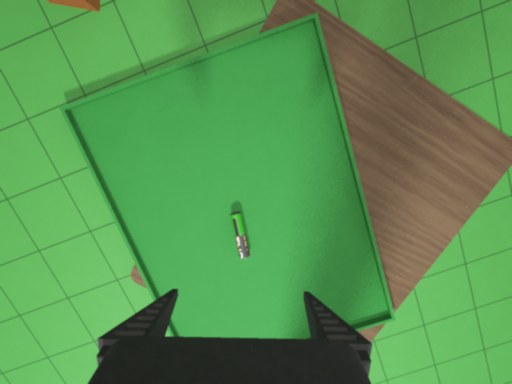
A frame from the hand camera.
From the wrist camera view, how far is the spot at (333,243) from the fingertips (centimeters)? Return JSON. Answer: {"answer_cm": 13.9}
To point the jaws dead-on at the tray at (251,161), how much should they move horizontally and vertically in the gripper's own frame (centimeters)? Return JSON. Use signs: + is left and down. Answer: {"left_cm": -0.5, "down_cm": -5.9}
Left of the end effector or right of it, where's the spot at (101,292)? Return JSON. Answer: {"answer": "left"}
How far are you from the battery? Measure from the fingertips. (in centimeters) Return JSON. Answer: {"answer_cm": 9.6}
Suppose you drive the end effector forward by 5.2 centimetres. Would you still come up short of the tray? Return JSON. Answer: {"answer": true}
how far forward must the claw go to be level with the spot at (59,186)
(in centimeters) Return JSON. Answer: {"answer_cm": 11.0}
